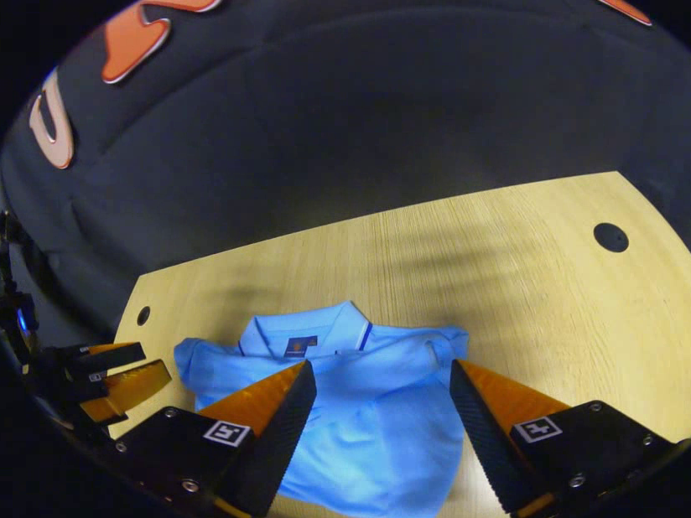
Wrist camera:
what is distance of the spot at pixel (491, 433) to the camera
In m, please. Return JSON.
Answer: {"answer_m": 0.068}
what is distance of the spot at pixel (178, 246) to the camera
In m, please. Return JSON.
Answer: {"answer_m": 0.447}
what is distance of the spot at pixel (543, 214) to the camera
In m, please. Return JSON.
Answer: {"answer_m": 0.267}
